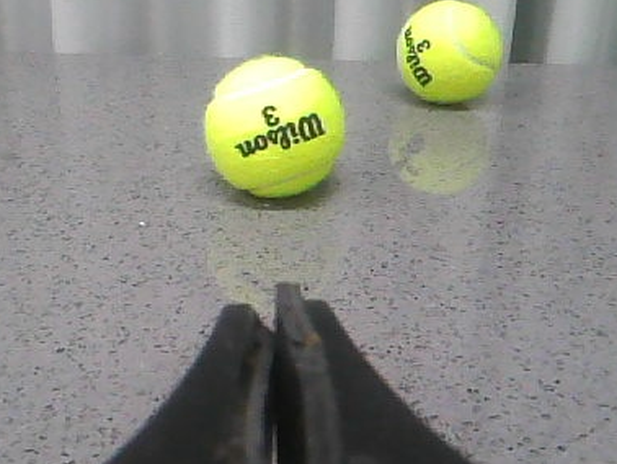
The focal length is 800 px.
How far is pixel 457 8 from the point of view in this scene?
52.5 cm

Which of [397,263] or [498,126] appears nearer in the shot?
[397,263]

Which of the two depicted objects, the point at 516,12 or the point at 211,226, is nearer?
the point at 211,226

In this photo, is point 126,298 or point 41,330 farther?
point 126,298

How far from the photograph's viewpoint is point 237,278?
33.0 centimetres

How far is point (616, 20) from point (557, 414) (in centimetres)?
51.7

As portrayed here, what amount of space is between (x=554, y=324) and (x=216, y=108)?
183mm

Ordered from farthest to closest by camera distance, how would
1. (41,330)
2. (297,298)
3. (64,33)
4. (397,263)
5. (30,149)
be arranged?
(64,33)
(30,149)
(397,263)
(41,330)
(297,298)

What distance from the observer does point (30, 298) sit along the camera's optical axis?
0.314 meters

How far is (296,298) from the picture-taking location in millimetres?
125

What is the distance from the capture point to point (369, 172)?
44.1cm

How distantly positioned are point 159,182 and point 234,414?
345 millimetres

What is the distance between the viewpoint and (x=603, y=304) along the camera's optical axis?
12.53 inches

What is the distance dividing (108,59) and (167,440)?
62.9 centimetres

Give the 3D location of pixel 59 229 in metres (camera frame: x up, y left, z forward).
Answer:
(0.001, 0.116, 0.370)

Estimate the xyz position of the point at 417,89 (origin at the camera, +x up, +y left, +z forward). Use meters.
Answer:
(0.097, -0.074, 0.541)

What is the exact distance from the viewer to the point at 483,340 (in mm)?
294

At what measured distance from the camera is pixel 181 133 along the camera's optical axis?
49.7 cm

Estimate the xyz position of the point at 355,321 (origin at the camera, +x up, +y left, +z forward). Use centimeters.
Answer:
(-3.3, -1.7, 30.4)

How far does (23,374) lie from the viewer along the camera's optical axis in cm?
27.0

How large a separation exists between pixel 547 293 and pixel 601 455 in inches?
3.62

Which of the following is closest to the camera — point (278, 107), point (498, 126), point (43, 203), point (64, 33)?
point (278, 107)

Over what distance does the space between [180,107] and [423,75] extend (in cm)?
16.7
